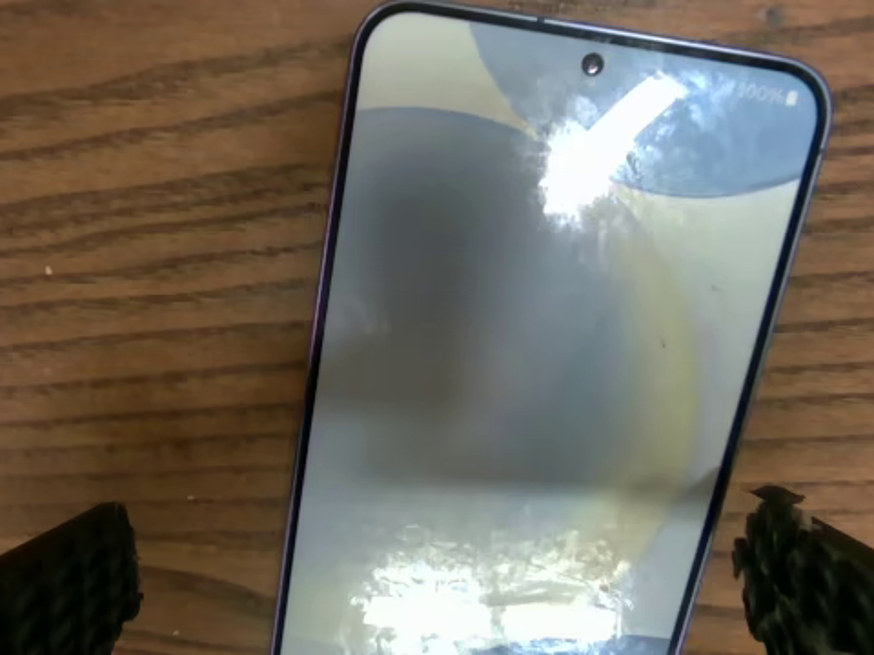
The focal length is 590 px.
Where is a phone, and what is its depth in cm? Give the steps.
Location: (547, 346)
Edge pixels: (313, 322), (757, 383)
Apparent size = √((757 - 313)² + (383 - 322)²) = 448 px
Physical size ≈ 7.7 cm
Depth = focal length · physical size / apparent size = 590 · 7.7 / 448 = 10.1 cm
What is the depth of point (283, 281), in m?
0.109
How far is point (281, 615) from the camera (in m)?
0.117
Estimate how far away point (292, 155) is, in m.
0.104
